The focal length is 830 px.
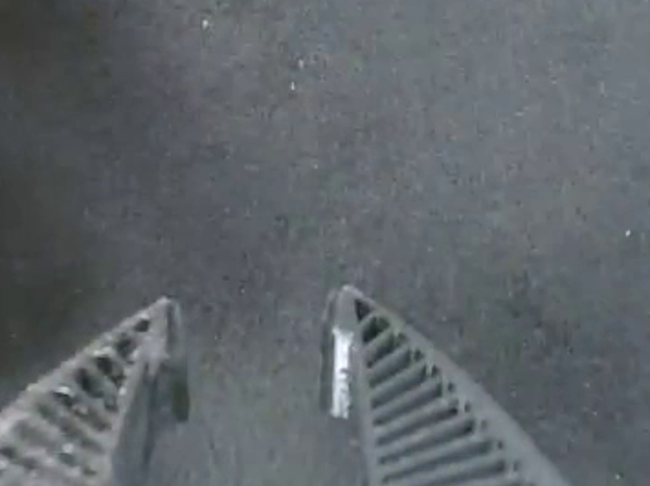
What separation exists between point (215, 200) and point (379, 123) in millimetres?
47

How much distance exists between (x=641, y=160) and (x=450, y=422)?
14.0cm

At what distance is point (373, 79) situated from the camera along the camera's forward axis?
0.723ft

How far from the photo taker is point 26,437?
0.324ft

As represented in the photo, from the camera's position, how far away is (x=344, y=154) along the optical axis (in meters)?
0.213

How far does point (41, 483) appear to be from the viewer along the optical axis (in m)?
0.093

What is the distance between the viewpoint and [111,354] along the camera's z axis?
0.117 meters

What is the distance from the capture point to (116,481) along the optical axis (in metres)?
0.099

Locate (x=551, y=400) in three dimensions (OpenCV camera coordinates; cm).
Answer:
(5.3, 3.7, 20.2)

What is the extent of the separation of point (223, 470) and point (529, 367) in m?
0.076

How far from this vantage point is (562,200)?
0.217m

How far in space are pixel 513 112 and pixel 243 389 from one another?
0.101 metres

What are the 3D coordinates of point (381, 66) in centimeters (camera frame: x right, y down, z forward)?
(1.5, -4.7, 22.2)

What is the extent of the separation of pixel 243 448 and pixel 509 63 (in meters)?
0.122

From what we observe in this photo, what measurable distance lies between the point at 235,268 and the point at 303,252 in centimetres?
1.7

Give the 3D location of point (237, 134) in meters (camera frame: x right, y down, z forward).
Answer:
(-0.022, -0.028, 0.212)

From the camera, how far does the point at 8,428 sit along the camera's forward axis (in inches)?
3.90

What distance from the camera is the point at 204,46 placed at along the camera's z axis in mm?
218
